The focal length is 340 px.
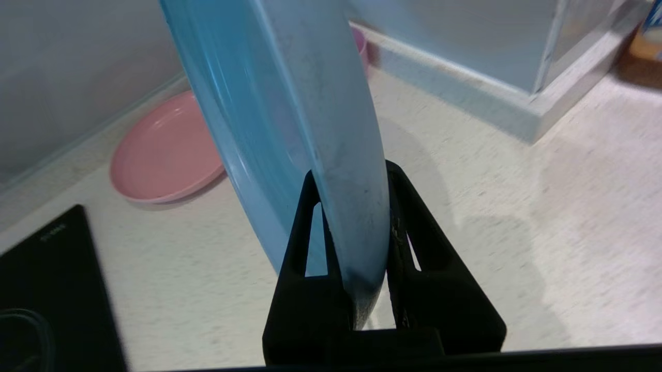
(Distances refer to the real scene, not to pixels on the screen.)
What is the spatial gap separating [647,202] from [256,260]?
0.34 m

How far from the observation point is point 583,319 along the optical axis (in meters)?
0.24

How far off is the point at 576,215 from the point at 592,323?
0.09 m

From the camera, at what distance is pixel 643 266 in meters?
0.25

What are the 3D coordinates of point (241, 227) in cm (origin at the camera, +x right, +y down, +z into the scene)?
(-9.6, 3.9, 36.3)

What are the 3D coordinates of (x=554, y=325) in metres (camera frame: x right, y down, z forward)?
(0.165, 0.099, 0.246)

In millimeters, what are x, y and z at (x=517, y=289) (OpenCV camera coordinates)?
(149, 78, 265)

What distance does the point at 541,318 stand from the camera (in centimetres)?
25.0

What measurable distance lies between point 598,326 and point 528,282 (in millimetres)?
50

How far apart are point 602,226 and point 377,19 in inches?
13.21

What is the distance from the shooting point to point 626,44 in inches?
12.62

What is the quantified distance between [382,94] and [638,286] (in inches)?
12.41

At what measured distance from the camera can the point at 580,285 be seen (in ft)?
0.84

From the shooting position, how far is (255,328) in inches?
11.79

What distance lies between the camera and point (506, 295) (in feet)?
0.87

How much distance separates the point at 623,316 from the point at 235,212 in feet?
1.15

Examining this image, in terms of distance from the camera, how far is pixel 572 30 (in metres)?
0.28

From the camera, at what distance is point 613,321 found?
237mm
